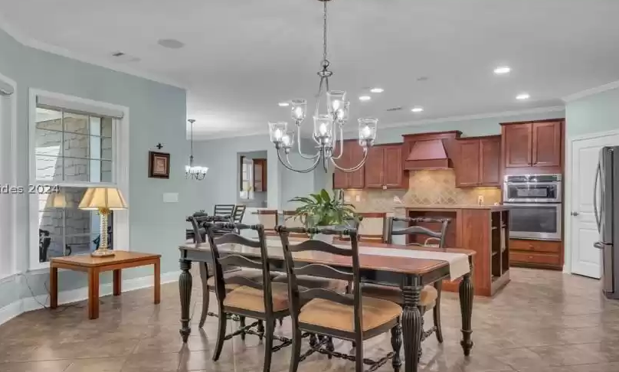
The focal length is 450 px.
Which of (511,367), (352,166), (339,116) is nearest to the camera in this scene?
(511,367)

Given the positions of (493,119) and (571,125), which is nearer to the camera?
(571,125)

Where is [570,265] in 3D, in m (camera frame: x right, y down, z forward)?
(3.68, 1.13, 6.39)

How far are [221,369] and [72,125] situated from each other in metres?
3.25

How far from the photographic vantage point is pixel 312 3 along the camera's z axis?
330cm

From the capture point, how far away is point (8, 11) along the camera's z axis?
135 inches

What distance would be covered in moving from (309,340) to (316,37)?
2.54 meters

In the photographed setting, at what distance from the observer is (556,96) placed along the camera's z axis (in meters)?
6.33

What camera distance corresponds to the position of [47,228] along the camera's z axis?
446 cm

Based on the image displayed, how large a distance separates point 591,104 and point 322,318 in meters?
5.46

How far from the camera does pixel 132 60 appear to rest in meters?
4.67

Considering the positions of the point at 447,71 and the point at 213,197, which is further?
the point at 213,197

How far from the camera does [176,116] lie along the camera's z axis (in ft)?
18.4

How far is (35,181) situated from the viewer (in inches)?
165

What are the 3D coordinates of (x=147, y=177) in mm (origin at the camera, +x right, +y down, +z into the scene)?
(-1903, -103, 5233)

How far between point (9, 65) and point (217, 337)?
9.70 feet

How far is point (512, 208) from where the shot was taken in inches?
268

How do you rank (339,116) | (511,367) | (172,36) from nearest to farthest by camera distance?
1. (511,367)
2. (339,116)
3. (172,36)

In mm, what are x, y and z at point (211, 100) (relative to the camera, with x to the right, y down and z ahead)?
(-1459, -1265, 6622)

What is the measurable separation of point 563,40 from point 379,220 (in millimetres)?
2780

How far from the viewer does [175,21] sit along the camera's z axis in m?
3.61

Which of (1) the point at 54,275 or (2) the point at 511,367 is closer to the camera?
(2) the point at 511,367

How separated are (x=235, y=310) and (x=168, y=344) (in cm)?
74
